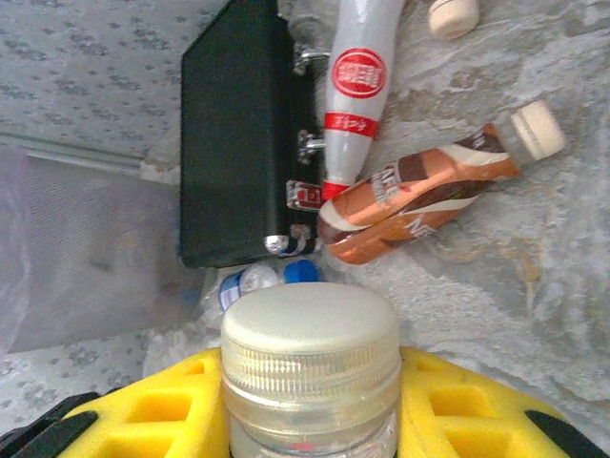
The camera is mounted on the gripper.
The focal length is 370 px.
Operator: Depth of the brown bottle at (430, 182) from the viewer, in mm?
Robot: Estimated at 234 mm.
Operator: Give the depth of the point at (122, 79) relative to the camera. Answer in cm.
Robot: It's roughly 59.1 cm from the lens.
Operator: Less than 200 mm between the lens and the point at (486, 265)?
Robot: no
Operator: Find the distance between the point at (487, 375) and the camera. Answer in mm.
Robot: Roughly 248 mm.
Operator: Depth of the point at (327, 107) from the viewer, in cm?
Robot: The point at (327, 107) sits about 31.5 cm away.
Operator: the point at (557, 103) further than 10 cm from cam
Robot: yes
